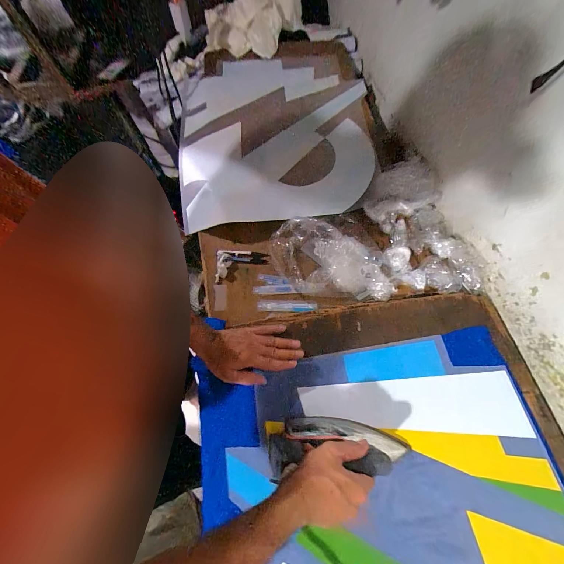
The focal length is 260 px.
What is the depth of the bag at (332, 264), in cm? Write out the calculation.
Edge pixels: (270, 253), (381, 263)
True size: about 25.1 cm
Apparent size = sqrt((381 - 270)^2 + (263 - 253)^2) = 111 px
Depth = focal length * true size / apparent size = 260 * 25.1 / 111 = 58.8 cm
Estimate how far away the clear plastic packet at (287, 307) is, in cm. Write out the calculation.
Edge pixels: (257, 305), (317, 307)
True size: about 13.5 cm
Apparent size = sqrt((317 - 257)^2 + (307 - 305)^2) = 60 px
Depth = focal length * true size / apparent size = 260 * 13.5 / 60 = 58.5 cm
